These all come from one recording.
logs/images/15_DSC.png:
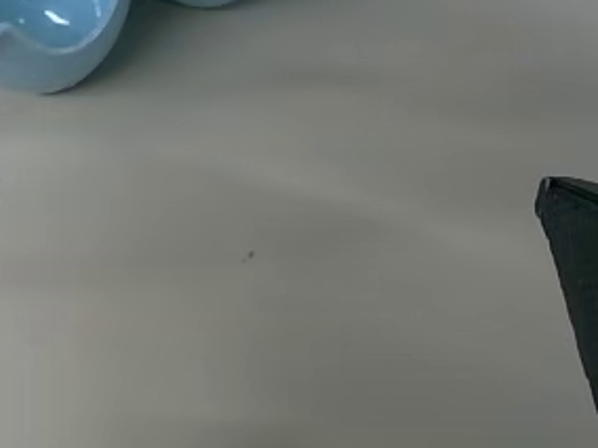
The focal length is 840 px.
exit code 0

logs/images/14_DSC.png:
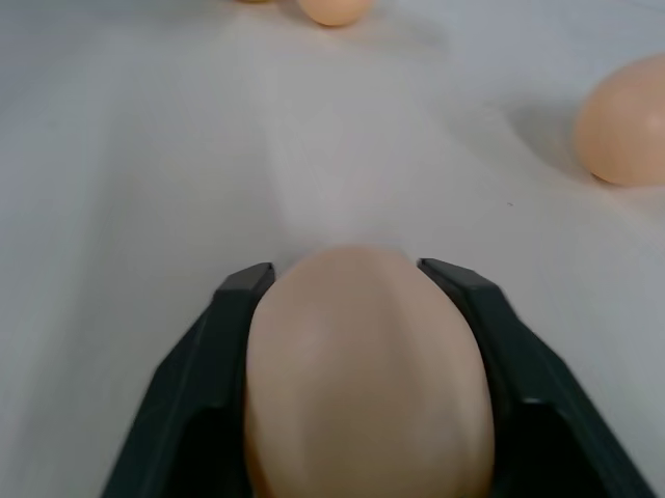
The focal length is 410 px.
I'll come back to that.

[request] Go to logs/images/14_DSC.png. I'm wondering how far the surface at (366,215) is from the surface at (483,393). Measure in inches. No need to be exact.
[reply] About 3 inches apart.
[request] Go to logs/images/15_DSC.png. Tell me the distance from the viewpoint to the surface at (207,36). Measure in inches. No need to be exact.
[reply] I'd say 8 inches.
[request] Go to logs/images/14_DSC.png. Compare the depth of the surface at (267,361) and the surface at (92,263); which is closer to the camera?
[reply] The surface at (267,361).
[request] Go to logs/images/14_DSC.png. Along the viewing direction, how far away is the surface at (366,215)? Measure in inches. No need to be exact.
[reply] About 5 inches.
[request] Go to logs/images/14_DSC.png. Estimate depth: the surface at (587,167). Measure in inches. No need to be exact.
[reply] I'd say 6 inches.
